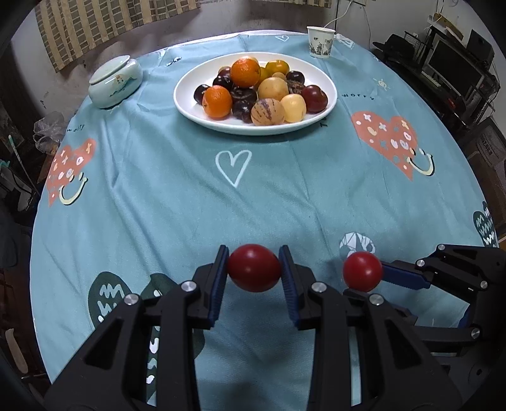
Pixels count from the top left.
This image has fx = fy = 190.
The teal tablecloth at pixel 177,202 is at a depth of 20.0 centimetres.
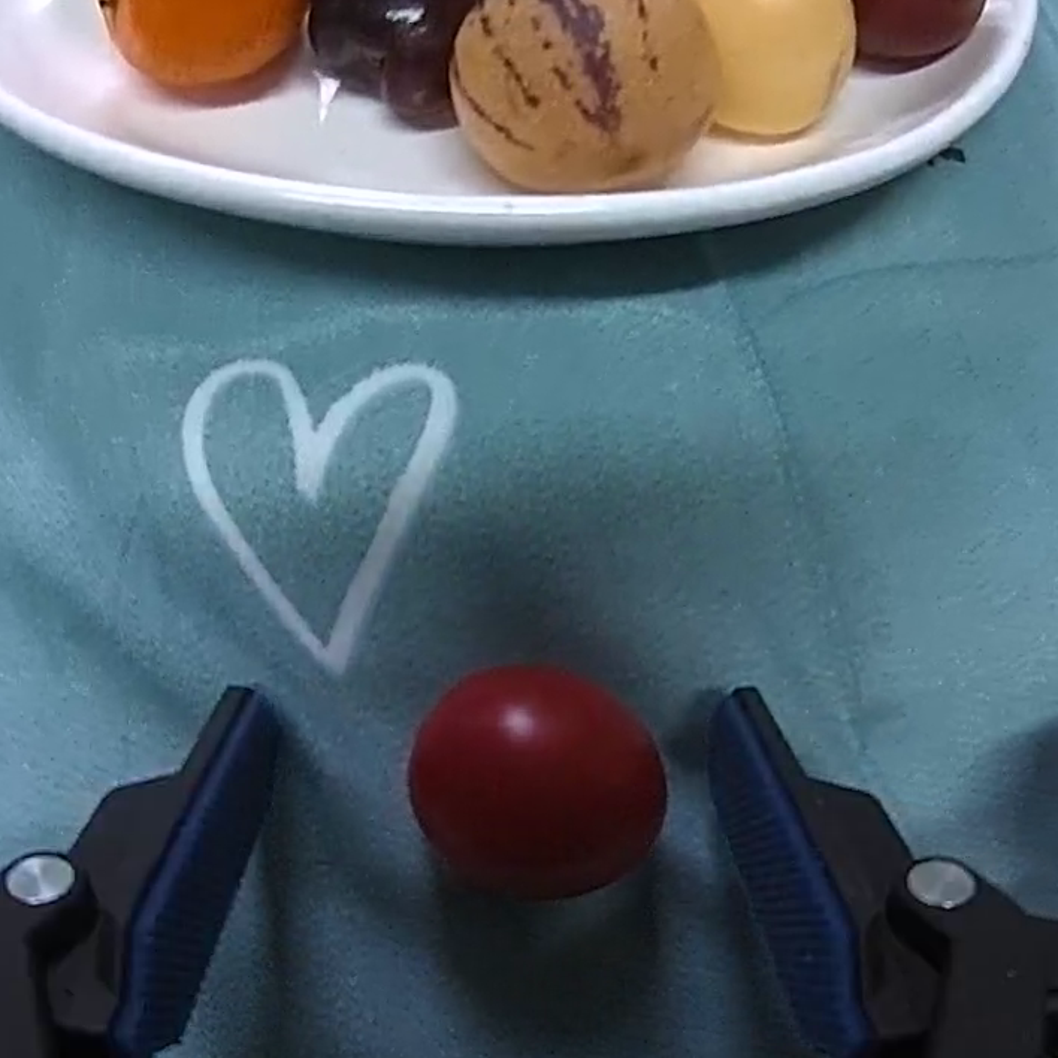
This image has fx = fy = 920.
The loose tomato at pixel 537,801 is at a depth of 10.2 centimetres.
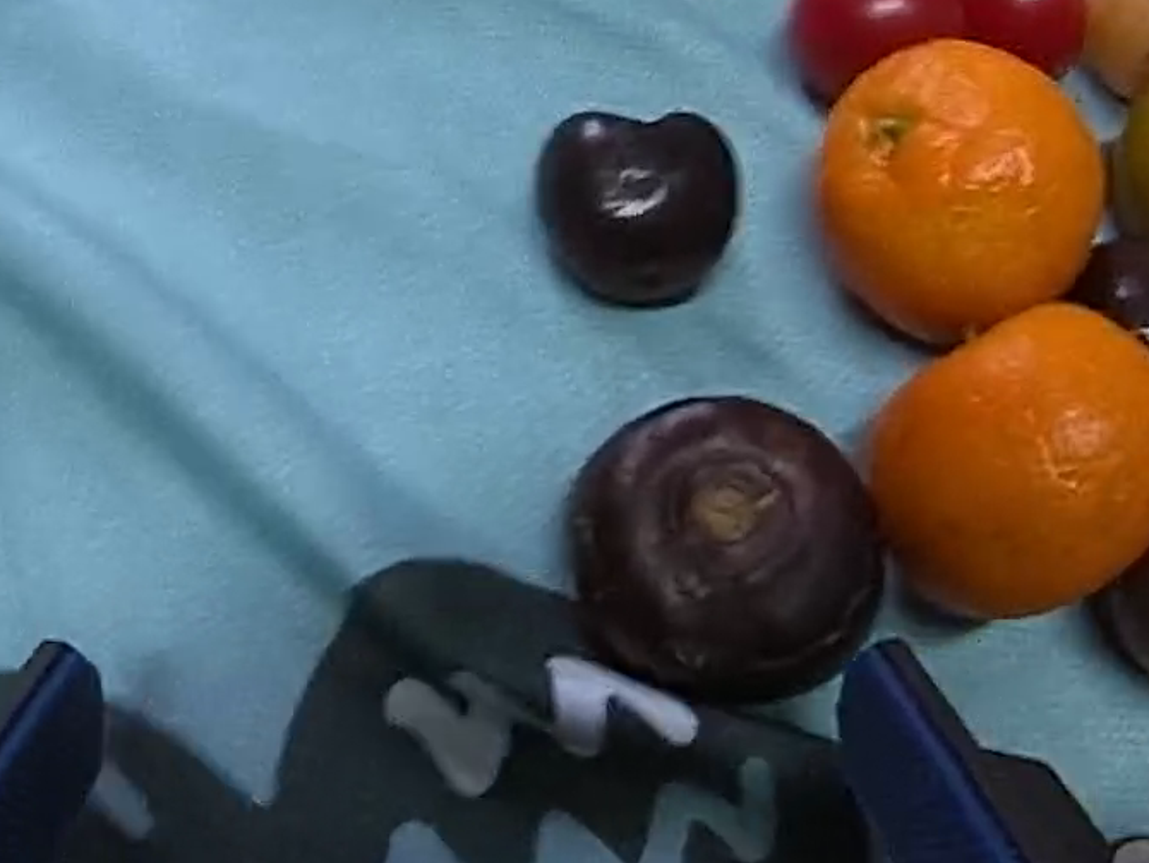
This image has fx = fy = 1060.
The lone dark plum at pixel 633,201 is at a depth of 15.1 centimetres.
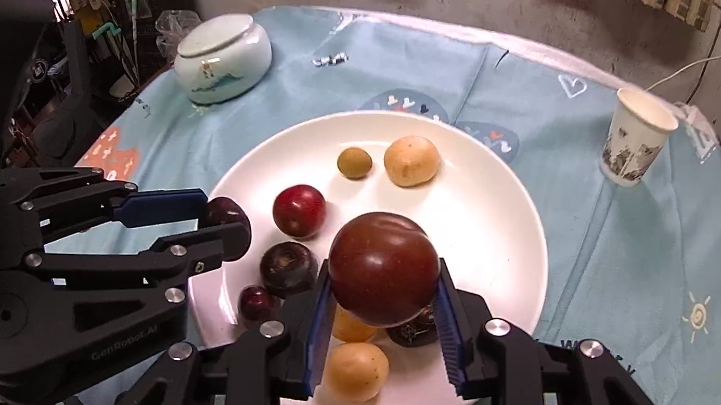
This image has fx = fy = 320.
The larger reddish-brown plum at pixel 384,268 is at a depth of 9.6 centimetres.
